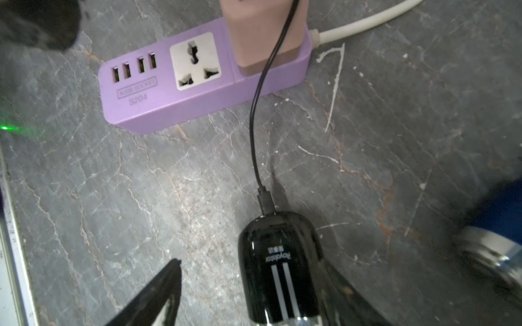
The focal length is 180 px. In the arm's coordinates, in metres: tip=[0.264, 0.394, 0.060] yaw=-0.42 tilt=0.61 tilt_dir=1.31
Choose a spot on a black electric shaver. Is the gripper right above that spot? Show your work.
Black electric shaver: at (277, 254)
Spot straight below the gripper: (255, 255)
Error right in the picture: about 0.014 m
Error up in the picture: about 0.002 m
Picture right, in the arm's axes = (cos(yaw), sin(yaw)) = (cos(-0.42), sin(-0.42)) = (0.913, -0.408)
Picture up, in the arm's axes = (-sin(yaw), cos(yaw)) = (0.408, 0.913)
Move = error right * picture right + error up * picture up = 0.014 * (0.913, -0.408) + 0.002 * (0.408, 0.913) = (0.014, -0.004) m
Target = tip + move = (0.264, 0.394) + (0.014, -0.004) = (0.278, 0.390) m
Distance to move = sqrt(0.014^2 + (-0.004)^2) = 0.015 m
Lined up (within 0.02 m)? 0.015 < 0.02, so yes
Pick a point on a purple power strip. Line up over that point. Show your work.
Purple power strip: at (158, 107)
Spot straight below the gripper: (255, 255)
Error right in the picture: about -0.070 m
Error up in the picture: about 0.091 m
Picture right, in the arm's axes = (cos(yaw), sin(yaw)) = (cos(-0.42), sin(-0.42)) = (0.913, -0.408)
Picture up, in the arm's axes = (-sin(yaw), cos(yaw)) = (0.408, 0.913)
Move = error right * picture right + error up * picture up = -0.070 * (0.913, -0.408) + 0.091 * (0.408, 0.913) = (-0.027, 0.112) m
Target = tip + move = (0.264, 0.394) + (-0.027, 0.112) = (0.237, 0.506) m
Distance to move = sqrt((-0.027)^2 + 0.112^2) = 0.115 m
Already lined up (within 0.02 m)? 0.115 >= 0.02, so no
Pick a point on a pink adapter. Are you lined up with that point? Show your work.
Pink adapter: at (248, 34)
Spot straight below the gripper: (255, 255)
Error right in the picture: about -0.001 m
Error up in the picture: about 0.109 m
Picture right, in the arm's axes = (cos(yaw), sin(yaw)) = (cos(-0.42), sin(-0.42)) = (0.913, -0.408)
Picture up, in the arm's axes = (-sin(yaw), cos(yaw)) = (0.408, 0.913)
Move = error right * picture right + error up * picture up = -0.001 * (0.913, -0.408) + 0.109 * (0.408, 0.913) = (0.044, 0.100) m
Target = tip + move = (0.264, 0.394) + (0.044, 0.100) = (0.308, 0.494) m
Distance to move = sqrt(0.044^2 + 0.100^2) = 0.109 m
Lined up (within 0.02 m)? 0.109 >= 0.02, so no
